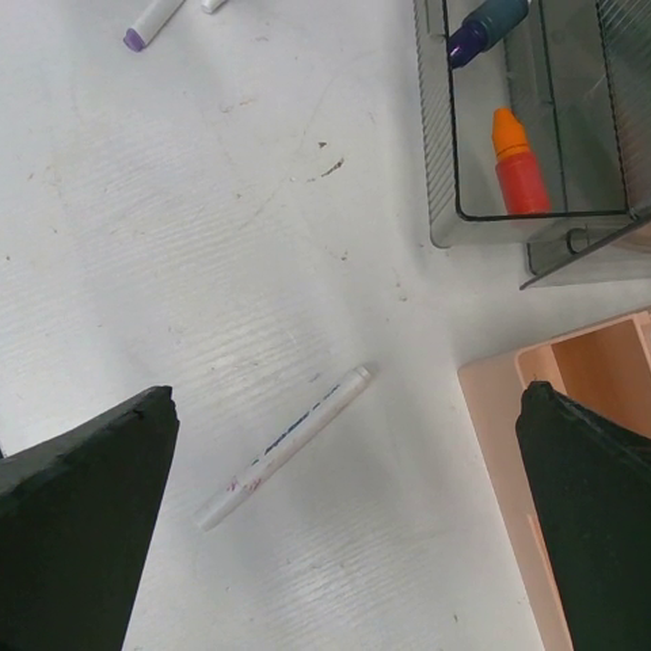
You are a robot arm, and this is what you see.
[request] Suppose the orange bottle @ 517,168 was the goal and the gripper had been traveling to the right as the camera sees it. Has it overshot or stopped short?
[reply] stopped short
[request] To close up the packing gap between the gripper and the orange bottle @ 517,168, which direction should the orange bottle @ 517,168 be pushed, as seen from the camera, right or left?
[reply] left
